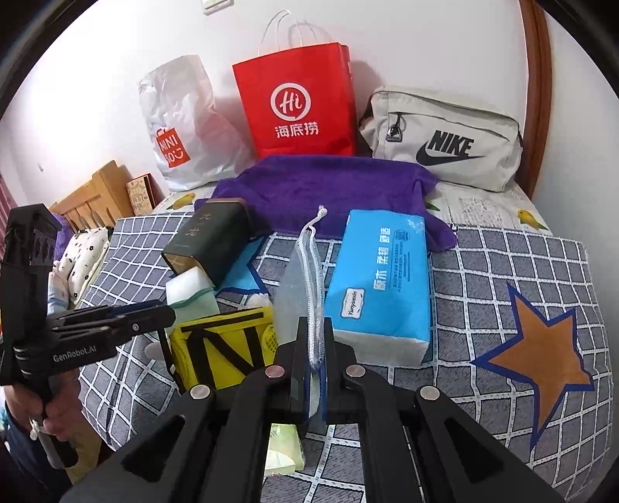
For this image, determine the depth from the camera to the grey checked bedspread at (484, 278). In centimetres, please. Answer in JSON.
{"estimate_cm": 23.6}

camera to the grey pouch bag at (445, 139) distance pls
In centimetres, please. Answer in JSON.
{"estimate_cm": 35.1}

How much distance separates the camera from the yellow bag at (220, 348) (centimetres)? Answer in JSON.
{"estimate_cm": 18.2}

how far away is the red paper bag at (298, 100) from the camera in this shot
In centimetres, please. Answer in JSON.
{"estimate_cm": 39.4}

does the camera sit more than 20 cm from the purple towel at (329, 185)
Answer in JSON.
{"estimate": true}

